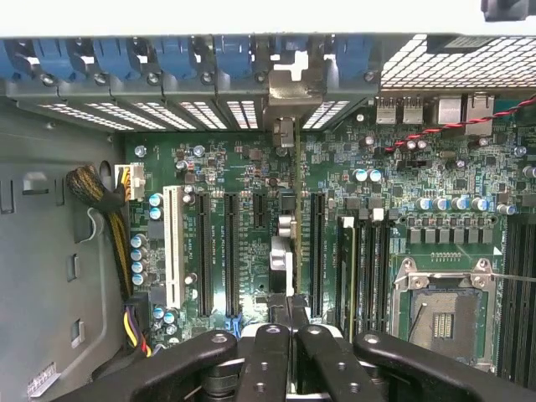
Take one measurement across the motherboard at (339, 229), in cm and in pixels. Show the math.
Actual size ≈ 27.6 cm
Edge pixels: (130, 213), (506, 242)
Size in the image = √((506 − 130)² + (242 − 213)²) = 377 px
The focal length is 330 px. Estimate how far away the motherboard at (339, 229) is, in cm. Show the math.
Distance = focal length × actual size ÷ size in the image = 330 × 27.6 ÷ 377 = 24.2 cm
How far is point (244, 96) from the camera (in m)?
0.132
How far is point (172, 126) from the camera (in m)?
0.208
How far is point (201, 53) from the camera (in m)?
0.121
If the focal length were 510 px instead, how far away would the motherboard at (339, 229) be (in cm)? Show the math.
Distance = focal length × actual size ÷ size in the image = 510 × 27.6 ÷ 377 = 37.3 cm
